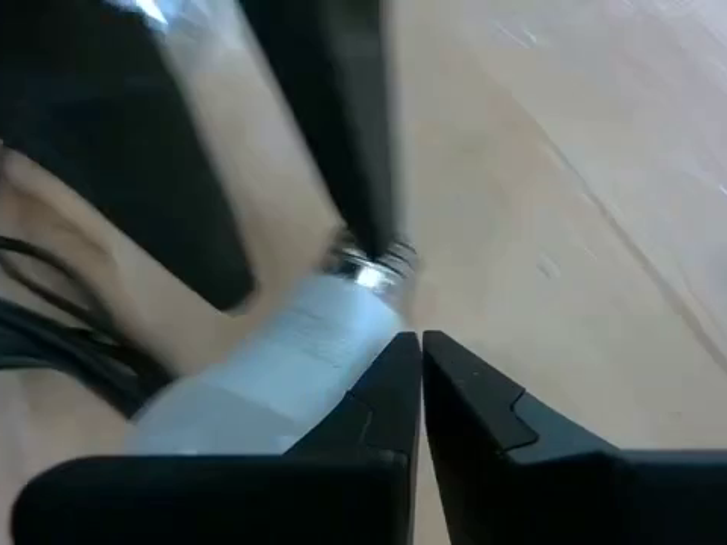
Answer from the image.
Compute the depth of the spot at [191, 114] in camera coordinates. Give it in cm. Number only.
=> 11
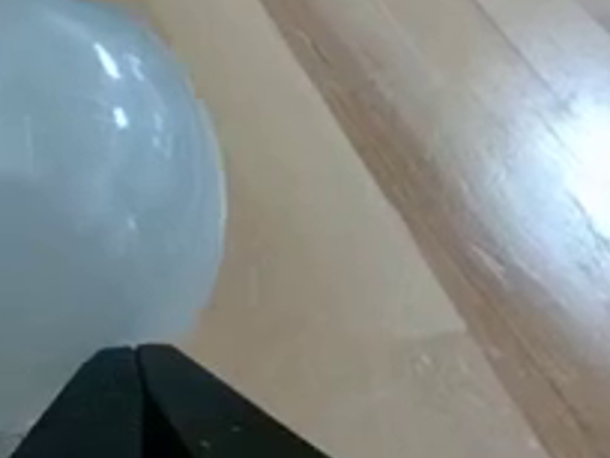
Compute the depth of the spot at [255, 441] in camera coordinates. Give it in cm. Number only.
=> 8
